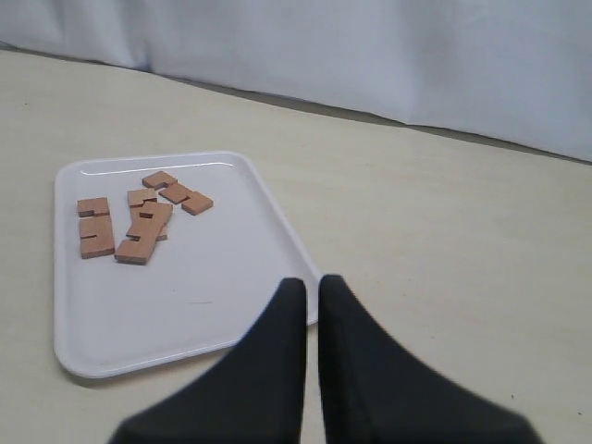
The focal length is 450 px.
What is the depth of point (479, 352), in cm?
34.8
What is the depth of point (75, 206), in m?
0.422
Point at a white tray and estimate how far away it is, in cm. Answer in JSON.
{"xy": [126, 318], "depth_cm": 32.8}
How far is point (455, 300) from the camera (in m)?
0.391
